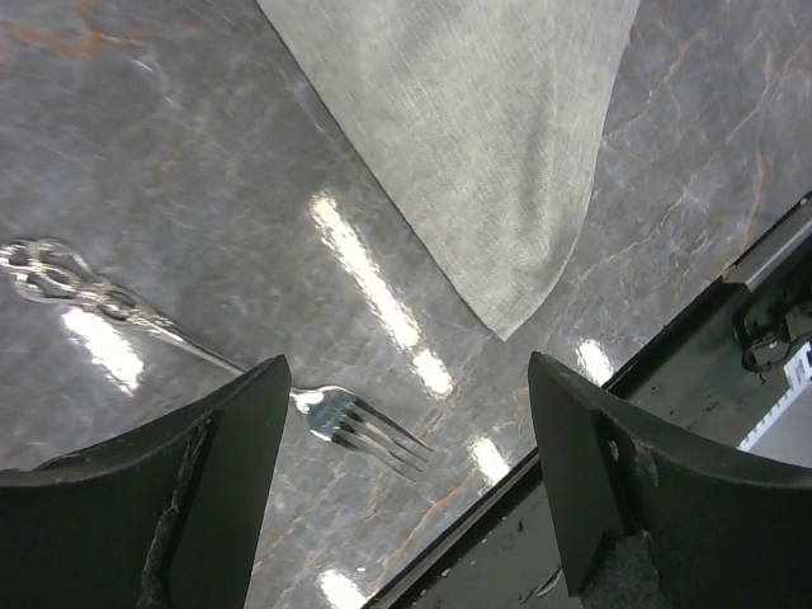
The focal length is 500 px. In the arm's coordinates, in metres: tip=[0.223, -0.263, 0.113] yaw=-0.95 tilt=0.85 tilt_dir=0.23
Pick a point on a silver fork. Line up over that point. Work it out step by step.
Silver fork: at (339, 418)
Where the gripper would land: (325, 322)
Error right in the picture ~ 0.006 m
Error up in the picture ~ -0.050 m
Picture right, in the arm's axes = (cos(yaw), sin(yaw)) = (cos(-0.95), sin(-0.95)) = (0.582, -0.813)
Picture up, in the arm's axes = (-sin(yaw), cos(yaw)) = (0.813, 0.582)
Move = error right * picture right + error up * picture up = 0.006 * (0.582, -0.813) + (-0.050) * (0.813, 0.582) = (-0.037, -0.034) m
New position = tip + move = (0.223, -0.263) + (-0.037, -0.034) = (0.186, -0.297) m
Distance to move = sqrt((-0.037)**2 + (-0.034)**2) = 0.050 m
Lined up before moving (within 0.02 m)? 0.050 >= 0.02, so no
